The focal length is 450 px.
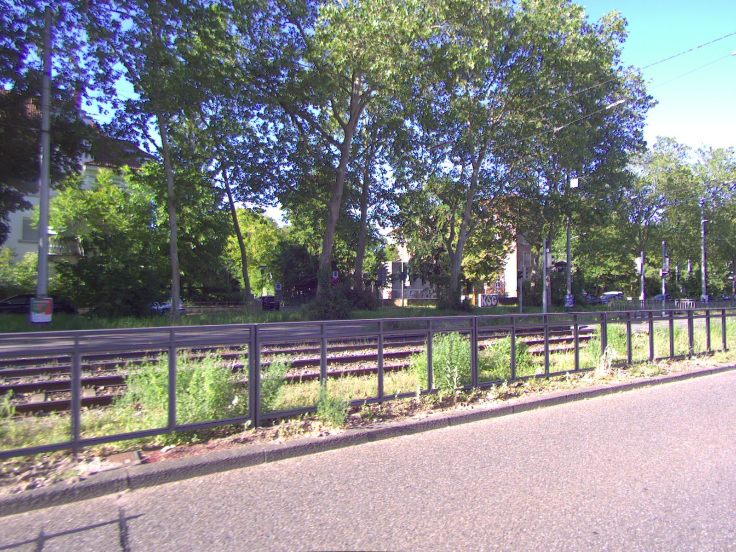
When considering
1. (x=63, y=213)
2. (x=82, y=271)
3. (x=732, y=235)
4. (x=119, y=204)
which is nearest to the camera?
(x=82, y=271)

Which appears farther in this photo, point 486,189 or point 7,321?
point 486,189

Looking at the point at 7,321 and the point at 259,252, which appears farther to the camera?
the point at 259,252

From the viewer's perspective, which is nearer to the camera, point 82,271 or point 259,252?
point 82,271

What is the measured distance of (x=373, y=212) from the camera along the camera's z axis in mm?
31482

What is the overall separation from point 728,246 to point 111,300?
221 ft

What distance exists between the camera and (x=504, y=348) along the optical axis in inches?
293

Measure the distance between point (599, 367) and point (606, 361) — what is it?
0.41 metres

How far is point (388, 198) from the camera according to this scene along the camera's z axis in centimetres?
3094

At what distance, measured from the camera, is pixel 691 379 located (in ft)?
24.0

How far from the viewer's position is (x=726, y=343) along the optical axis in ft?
31.3

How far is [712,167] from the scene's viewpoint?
177 feet

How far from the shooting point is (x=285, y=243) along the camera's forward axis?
50730 millimetres

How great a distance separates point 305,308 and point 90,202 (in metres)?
21.8

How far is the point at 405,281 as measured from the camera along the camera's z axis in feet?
259

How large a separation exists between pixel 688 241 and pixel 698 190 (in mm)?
5916

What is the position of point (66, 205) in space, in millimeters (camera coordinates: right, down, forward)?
(-20251, -4557, 29817)

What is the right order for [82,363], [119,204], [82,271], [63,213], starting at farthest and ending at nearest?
[119,204] → [63,213] → [82,271] → [82,363]

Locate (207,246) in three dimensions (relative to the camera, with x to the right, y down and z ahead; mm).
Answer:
(-13742, -2435, 38349)

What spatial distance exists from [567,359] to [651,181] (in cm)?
5119

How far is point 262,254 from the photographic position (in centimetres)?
5663

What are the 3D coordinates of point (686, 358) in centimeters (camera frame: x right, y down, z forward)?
(576, 144, 840)

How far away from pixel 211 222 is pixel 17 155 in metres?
16.0
